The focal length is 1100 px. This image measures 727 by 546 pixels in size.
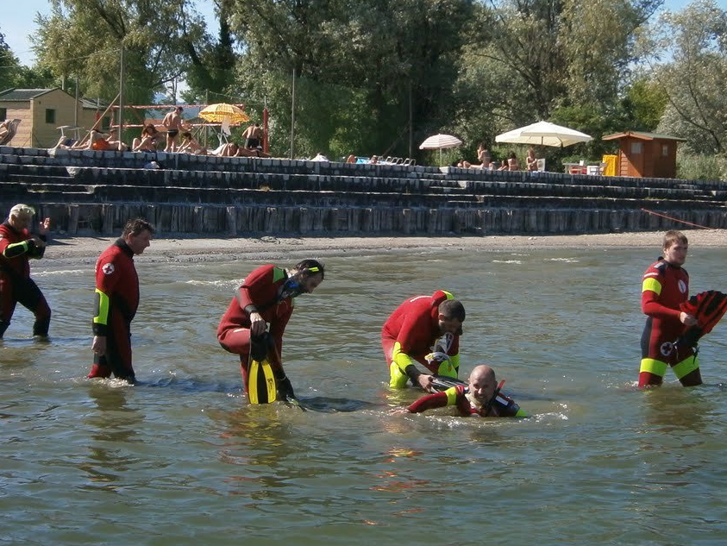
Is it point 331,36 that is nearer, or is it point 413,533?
point 413,533

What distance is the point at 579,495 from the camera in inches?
293

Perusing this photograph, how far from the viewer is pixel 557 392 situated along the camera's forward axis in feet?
34.9

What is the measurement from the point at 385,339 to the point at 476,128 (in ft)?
120

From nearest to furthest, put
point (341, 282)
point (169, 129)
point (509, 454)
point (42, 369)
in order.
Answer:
point (509, 454) < point (42, 369) < point (341, 282) < point (169, 129)

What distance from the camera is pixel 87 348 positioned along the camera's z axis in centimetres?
1221

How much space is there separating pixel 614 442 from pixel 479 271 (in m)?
13.6

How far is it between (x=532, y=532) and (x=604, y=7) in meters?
42.1

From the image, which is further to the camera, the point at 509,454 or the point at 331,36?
the point at 331,36

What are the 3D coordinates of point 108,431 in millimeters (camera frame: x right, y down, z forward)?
(-2001, 1239, 8794)

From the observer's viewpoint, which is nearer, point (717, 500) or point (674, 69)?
point (717, 500)

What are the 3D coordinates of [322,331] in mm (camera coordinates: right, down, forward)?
(-511, 737, 14068)

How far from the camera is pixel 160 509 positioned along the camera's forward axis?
6993 millimetres

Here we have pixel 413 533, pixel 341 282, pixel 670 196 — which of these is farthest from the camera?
pixel 670 196

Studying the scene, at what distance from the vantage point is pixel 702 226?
3801 centimetres

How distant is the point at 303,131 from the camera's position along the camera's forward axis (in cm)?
4021

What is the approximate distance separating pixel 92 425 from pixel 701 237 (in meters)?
29.3

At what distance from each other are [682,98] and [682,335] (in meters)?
36.0

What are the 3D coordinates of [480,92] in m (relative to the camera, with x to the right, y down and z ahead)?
(4.85, -7.45, 45.10)

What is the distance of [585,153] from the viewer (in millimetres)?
44988

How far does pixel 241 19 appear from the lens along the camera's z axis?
138 ft

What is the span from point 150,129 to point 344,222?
17.8 feet

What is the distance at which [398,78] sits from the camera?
42886mm
